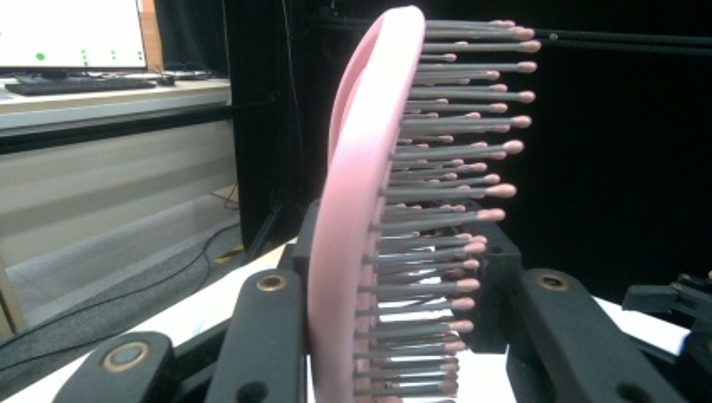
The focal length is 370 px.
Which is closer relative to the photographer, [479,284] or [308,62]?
[479,284]

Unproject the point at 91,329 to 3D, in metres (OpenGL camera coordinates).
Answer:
(-0.902, -0.436, -1.229)

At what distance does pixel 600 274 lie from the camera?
3.646 ft

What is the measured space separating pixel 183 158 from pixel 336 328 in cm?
166.6

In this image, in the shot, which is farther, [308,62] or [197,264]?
[197,264]

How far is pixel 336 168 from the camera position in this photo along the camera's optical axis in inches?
2.52

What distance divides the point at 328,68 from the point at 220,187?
789mm

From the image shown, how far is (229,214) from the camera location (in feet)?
6.654

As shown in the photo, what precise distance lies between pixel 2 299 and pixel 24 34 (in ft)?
2.850

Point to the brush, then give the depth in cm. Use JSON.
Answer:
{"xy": [358, 209], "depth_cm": 6.3}

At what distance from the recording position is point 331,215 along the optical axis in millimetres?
63

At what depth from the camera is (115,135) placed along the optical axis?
3.020ft

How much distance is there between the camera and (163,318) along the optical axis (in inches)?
17.20

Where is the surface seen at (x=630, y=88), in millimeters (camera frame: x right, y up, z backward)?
(707, 294, -934)

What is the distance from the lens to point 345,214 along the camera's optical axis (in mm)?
63

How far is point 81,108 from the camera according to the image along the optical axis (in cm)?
110.8

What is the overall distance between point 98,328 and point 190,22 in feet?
4.784

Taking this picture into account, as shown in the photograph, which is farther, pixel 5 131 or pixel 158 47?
pixel 158 47
